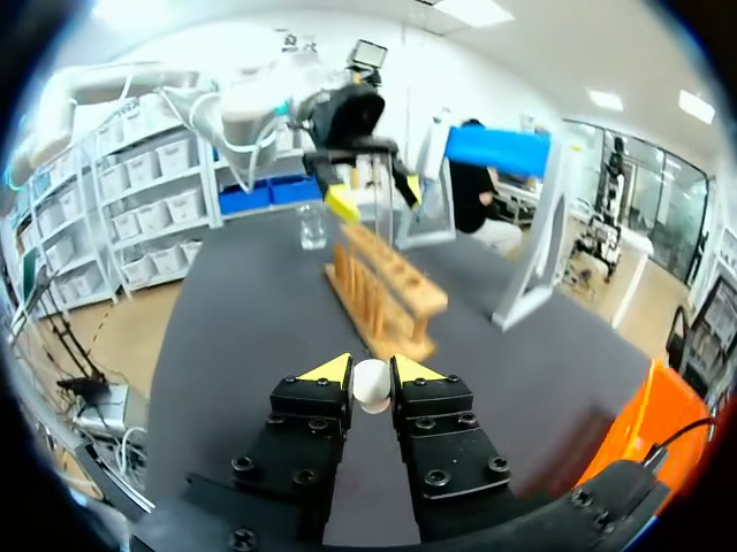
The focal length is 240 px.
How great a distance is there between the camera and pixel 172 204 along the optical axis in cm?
134.8

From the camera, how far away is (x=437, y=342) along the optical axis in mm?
294

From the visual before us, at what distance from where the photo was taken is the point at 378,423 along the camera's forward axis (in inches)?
7.85

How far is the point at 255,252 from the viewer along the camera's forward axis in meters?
0.52

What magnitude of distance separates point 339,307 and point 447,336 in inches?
6.33

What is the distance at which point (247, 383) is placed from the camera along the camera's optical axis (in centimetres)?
22.8

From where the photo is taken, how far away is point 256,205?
166.7cm

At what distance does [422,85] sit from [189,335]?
3101 millimetres

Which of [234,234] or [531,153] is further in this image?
[234,234]

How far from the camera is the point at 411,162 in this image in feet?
8.71

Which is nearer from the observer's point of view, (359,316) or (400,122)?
(359,316)

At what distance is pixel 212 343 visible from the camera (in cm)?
27.3

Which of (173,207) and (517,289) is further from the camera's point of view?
(173,207)

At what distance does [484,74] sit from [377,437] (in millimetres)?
4040

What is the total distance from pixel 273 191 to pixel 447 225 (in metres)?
1.50

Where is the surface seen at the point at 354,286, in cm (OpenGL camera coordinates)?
(-2.7, -2.5, -33.6)

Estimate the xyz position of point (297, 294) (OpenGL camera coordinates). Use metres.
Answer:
(-0.123, -0.043, -0.382)
